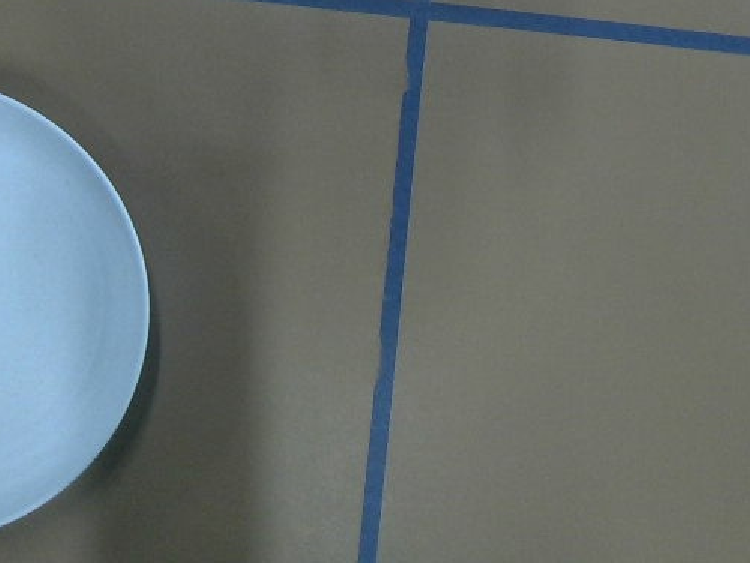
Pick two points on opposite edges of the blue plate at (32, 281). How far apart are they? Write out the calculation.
Real size ~ 19.9 cm
Edges: (31, 110), (31, 511)
Size in pixels = 511 - 110 = 401 px
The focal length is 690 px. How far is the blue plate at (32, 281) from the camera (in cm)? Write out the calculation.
Distance from the camera = focal length * real size / size in pixels = 690 * 19.9 / 401 = 34.2 cm
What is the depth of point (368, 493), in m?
0.374
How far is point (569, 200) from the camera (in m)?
0.380
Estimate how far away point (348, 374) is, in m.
0.374
